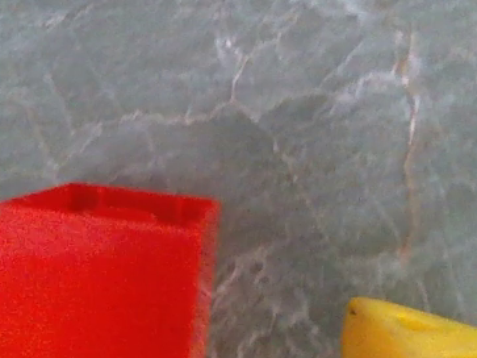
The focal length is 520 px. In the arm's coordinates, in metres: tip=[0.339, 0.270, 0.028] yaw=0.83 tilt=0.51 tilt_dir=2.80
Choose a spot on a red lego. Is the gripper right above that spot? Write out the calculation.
Red lego: pixel (92, 357)
Going straight down, the gripper lands at: (176, 323)
Offset right in the picture ≈ -0.006 m
Offset up in the picture ≈ 0.004 m
Picture right, in the arm's axes = (cos(yaw), sin(yaw)) = (cos(0.83), sin(0.83)) = (0.675, 0.738)
Picture up, in the arm's axes = (-sin(yaw), cos(yaw)) = (-0.738, 0.675)
Move = offset right × picture right + offset up × picture up = -0.006 × (0.675, 0.738) + 0.004 × (-0.738, 0.675) = (-0.007, -0.002) m
Target = tip + move = (0.339, 0.270) + (-0.007, -0.002) = (0.332, 0.268) m
Length of the move = √((-0.007)² + (-0.002)²) = 0.007 m
Lined up (within 0.02 m)? 0.007 < 0.02, so yes
